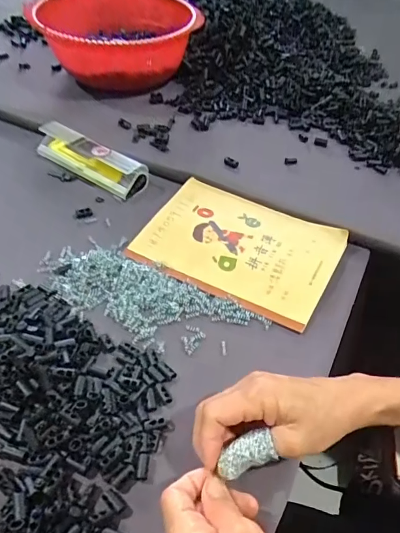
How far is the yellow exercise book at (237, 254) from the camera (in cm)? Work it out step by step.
Edge pixels: (159, 210), (327, 286)
Real size ~ 20.2 cm
Size in the image = sqrt((327 - 159)**2 + (286 - 210)**2) = 184 px
Focal length ~ 430 px
Distance from the camera = focal length * real size / size in the image = 430 * 20.2 / 184 = 47.2 cm
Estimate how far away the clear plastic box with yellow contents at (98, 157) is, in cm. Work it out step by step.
Edge pixels: (39, 130), (148, 184)
Real size ~ 15.2 cm
Size in the image = sqrt((148 - 39)**2 + (184 - 130)**2) = 122 px
Distance from the camera = focal length * real size / size in the image = 430 * 15.2 / 122 = 53.6 cm
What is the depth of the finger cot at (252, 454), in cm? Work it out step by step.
Edge pixels: (216, 467), (273, 442)
Real size ~ 4.4 cm
Size in the image = sqrt((273 - 216)**2 + (467 - 442)**2) = 62 px
Distance from the camera = focal length * real size / size in the image = 430 * 4.4 / 62 = 30.5 cm
